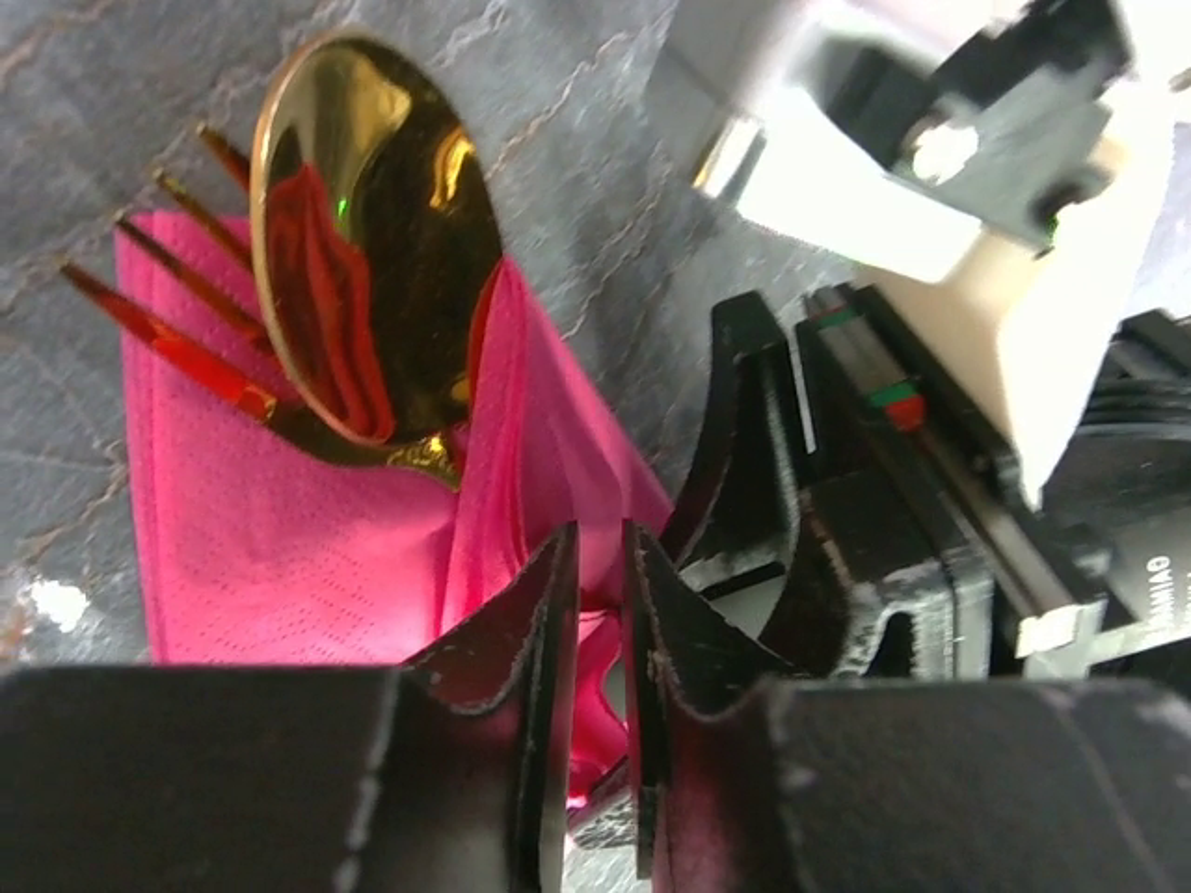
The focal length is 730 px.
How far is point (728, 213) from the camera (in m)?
0.16
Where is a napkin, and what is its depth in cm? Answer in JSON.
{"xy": [283, 557], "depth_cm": 12.4}
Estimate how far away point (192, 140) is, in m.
0.09
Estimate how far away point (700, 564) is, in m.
0.16
